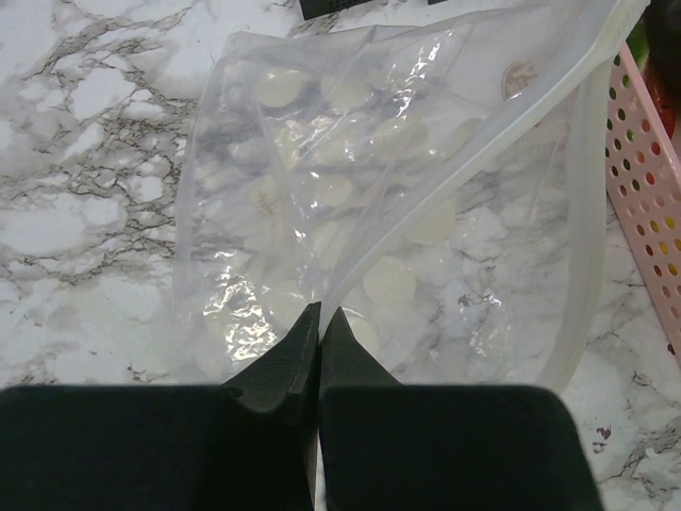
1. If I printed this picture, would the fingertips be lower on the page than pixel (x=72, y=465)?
No.
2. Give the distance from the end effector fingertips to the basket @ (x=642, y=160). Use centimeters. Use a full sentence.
The distance from the fingertips to the basket is 23.9 cm.
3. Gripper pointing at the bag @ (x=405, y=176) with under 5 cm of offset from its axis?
No
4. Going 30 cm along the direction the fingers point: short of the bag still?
No
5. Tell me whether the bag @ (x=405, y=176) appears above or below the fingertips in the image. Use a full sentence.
In the image, the bag @ (x=405, y=176) is above the fingertips.
